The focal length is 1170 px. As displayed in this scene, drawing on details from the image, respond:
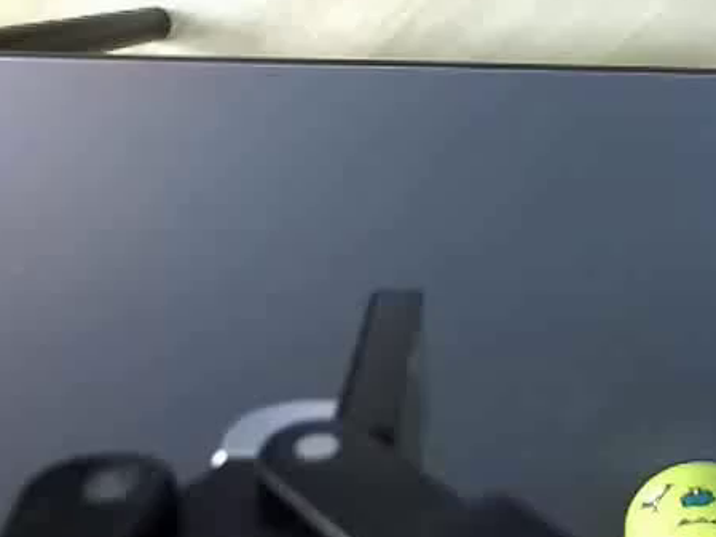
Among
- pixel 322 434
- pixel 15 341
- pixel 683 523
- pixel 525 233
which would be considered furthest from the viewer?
pixel 15 341

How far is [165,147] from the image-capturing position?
2.071ft

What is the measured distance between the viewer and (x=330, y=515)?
108 millimetres

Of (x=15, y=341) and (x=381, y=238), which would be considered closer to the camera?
(x=381, y=238)

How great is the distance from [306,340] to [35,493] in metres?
0.53

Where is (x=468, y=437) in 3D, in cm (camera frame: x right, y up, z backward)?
(6.2, -9.3, -64.7)

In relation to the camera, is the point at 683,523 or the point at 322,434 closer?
the point at 322,434

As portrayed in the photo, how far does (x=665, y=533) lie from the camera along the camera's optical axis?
0.57 m

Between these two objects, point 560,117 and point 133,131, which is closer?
point 560,117

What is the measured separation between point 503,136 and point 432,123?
0.04 metres

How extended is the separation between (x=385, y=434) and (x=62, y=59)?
54.1cm

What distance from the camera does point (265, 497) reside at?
114 millimetres

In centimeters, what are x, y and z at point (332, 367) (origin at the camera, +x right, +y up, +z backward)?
(-1.2, -5.3, -64.9)

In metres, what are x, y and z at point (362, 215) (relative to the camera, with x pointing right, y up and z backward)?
(0.004, 0.028, -0.623)

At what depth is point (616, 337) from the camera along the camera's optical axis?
61.8 cm

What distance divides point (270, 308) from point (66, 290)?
0.11 metres

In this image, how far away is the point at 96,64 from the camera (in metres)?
0.63

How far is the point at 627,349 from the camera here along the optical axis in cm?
61.8

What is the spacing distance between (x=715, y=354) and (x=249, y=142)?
271 millimetres

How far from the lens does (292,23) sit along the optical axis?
50.70 inches

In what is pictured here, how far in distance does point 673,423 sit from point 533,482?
3.32 inches

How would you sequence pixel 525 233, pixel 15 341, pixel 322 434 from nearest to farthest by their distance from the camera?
pixel 322 434 → pixel 525 233 → pixel 15 341

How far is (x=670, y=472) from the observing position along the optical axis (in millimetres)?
628
